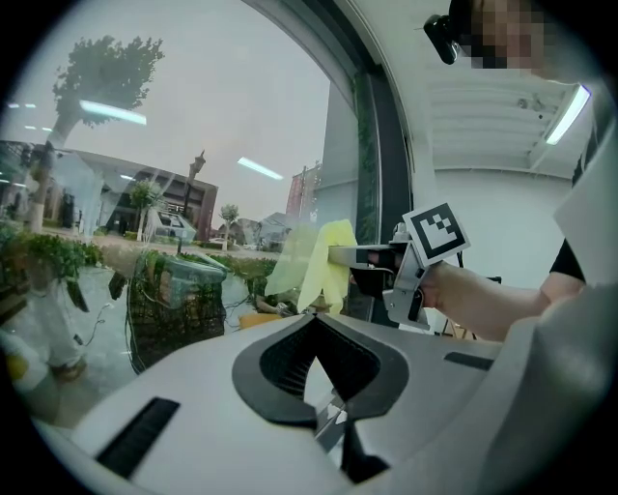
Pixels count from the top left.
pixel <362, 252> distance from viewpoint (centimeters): 19
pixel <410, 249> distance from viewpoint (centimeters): 14
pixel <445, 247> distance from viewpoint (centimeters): 13
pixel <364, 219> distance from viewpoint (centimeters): 61
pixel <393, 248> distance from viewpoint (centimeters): 17
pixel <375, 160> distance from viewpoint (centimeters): 59
